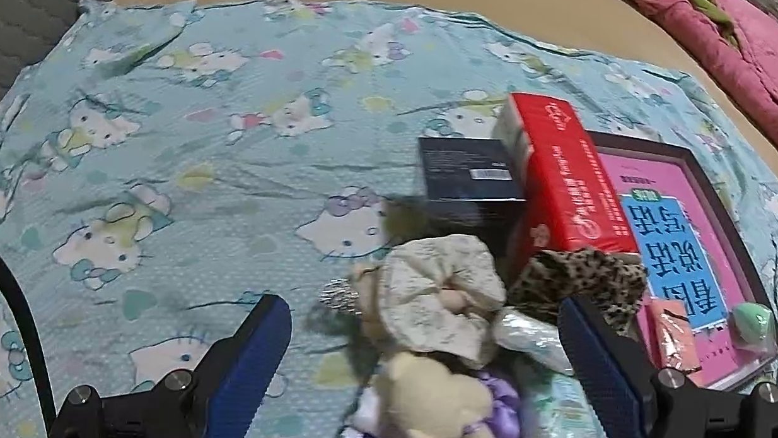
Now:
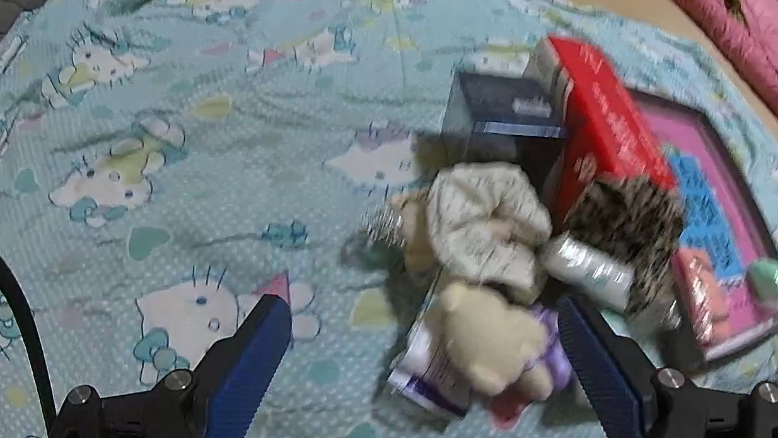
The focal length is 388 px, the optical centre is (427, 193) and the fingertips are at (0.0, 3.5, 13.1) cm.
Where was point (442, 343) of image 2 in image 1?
[387, 408]
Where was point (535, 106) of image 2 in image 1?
[494, 171]
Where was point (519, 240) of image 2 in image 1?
[473, 307]
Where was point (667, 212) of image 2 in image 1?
[618, 278]
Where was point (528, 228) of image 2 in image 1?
[481, 296]
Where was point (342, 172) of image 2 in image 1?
[312, 240]
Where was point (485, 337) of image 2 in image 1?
[424, 406]
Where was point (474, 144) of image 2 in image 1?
[432, 213]
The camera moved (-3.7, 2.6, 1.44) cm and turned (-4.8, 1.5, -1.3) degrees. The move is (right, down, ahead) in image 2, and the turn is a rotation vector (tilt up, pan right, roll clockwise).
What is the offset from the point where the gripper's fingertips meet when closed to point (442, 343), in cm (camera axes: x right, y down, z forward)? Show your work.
Same point in image 1: (387, 408)
Lens distortion: too large to triangulate
Depth ≈ 19.3 cm
Right of the camera ≈ 0.8 cm
Down from the camera ≈ 7.8 cm
From the fingertips = (right, down, depth) - fingertips = (0.8, 7.8, 19.3) - (0.0, 3.5, 13.1) = (0.8, 4.3, 6.2) cm
Would the fingertips close on that exact spot? no
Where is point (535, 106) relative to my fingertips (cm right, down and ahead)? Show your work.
Same point in image 1: (494, 171)
Lens distortion: too large to triangulate
Depth ≈ 28.2 cm
Right of the camera ≈ 8.2 cm
Down from the camera ≈ -6.6 cm
From the fingertips = (right, down, depth) - fingertips = (8.2, -6.6, 28.2) - (0.0, 3.5, 13.1) = (8.2, -10.1, 15.1) cm
Would the fingertips close on that exact spot? no
